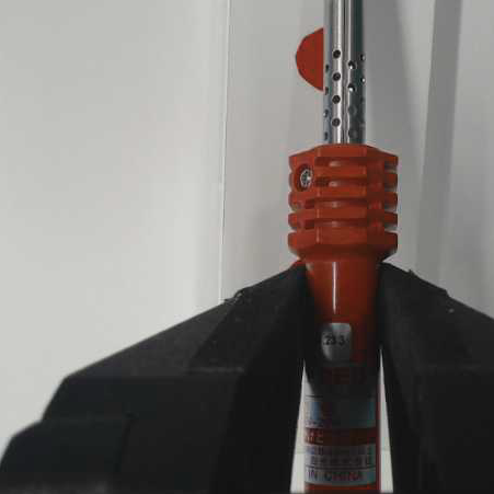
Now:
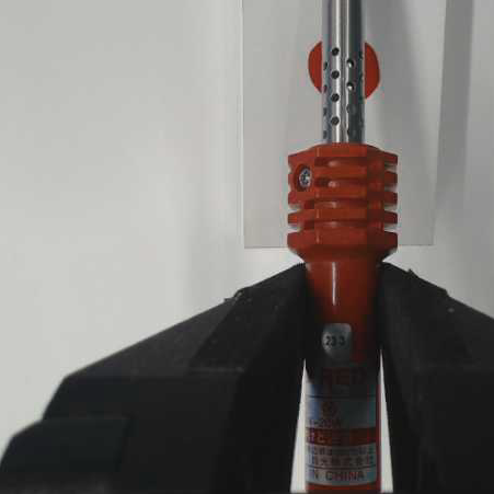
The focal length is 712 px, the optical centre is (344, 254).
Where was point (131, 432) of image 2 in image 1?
on the gripper
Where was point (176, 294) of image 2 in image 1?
hidden
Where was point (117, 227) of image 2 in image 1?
hidden
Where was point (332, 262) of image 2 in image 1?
moved
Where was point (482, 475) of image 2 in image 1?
on the gripper
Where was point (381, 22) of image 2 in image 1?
hidden
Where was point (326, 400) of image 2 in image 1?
moved
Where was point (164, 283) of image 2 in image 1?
hidden
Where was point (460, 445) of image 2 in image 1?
on the gripper
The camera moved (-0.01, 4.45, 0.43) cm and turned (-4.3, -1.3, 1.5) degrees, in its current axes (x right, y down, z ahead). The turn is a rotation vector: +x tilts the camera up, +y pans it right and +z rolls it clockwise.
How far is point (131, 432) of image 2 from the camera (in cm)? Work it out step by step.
Same point in image 1: it moves with the camera, so can't triangulate
Estimated depth: about 7.2 cm
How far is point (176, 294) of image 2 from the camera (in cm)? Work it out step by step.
Same point in image 1: hidden, so can't triangulate
Estimated depth: about 21.8 cm
